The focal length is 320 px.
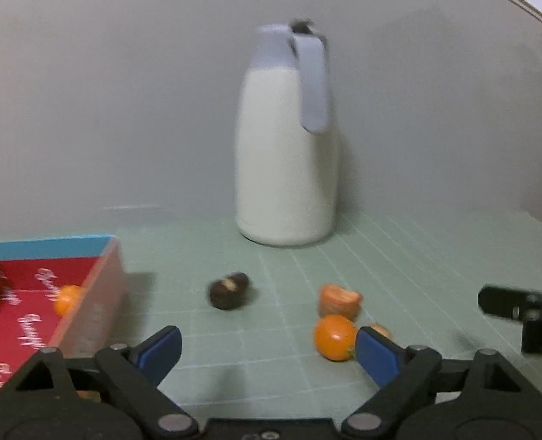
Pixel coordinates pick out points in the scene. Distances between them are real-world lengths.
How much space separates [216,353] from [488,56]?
72.9 cm

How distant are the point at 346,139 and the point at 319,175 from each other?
190mm

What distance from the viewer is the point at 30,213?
1.517 ft

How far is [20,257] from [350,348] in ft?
1.045

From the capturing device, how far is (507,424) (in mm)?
44

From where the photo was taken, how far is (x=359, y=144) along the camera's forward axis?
522mm

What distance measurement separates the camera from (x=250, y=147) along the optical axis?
359 millimetres

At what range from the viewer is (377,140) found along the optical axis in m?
0.524

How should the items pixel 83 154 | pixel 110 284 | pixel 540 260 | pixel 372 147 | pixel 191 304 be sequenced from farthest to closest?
pixel 372 147 → pixel 83 154 → pixel 540 260 → pixel 191 304 → pixel 110 284

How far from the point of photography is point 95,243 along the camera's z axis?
0.261 meters

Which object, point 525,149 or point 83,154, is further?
point 525,149

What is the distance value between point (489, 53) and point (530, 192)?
363mm

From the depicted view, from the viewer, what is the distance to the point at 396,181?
21.72 inches

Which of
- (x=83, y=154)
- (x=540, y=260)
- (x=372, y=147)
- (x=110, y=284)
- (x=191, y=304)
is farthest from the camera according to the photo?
(x=372, y=147)

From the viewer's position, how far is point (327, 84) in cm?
29.2

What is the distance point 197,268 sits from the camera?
0.337 metres

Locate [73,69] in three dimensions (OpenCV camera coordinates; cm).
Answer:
(-31.6, -25.6, 40.7)

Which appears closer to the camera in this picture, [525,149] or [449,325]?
[449,325]

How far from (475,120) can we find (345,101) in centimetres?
29.5

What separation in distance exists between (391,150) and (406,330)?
1.249 ft

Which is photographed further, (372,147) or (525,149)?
(525,149)

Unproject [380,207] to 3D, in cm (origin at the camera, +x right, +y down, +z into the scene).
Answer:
(19.8, -2.5, 56.0)

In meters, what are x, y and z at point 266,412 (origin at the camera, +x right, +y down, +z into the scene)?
(-0.003, 0.113, 0.165)
